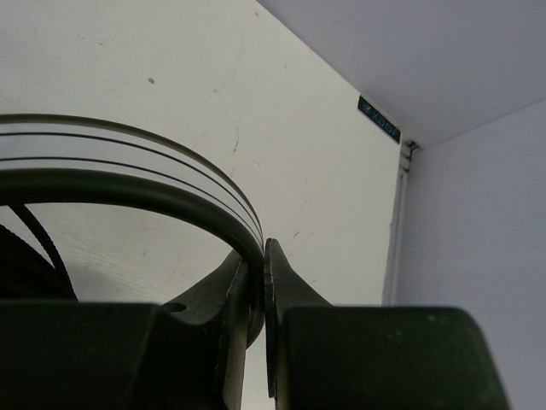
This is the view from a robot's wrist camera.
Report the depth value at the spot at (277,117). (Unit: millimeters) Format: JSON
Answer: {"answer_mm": 437}
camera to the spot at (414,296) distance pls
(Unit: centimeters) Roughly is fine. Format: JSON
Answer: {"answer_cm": 50}
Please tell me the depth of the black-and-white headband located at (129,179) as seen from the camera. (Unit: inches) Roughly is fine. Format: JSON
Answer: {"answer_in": 4}
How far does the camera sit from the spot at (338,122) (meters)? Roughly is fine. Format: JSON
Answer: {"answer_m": 0.50}
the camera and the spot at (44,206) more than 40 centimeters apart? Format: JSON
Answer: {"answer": false}
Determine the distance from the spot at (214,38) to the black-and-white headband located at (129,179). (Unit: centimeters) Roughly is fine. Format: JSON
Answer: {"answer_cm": 38}
